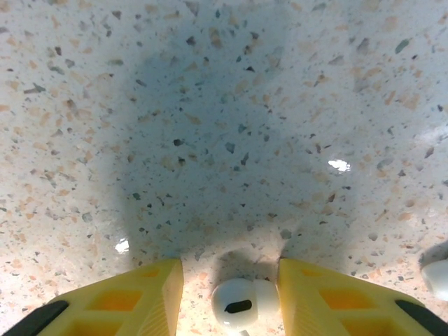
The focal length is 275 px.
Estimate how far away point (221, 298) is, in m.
0.088
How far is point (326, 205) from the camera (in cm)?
8.2
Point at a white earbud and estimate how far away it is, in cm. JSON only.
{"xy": [241, 304], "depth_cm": 8.4}
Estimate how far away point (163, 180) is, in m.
0.079
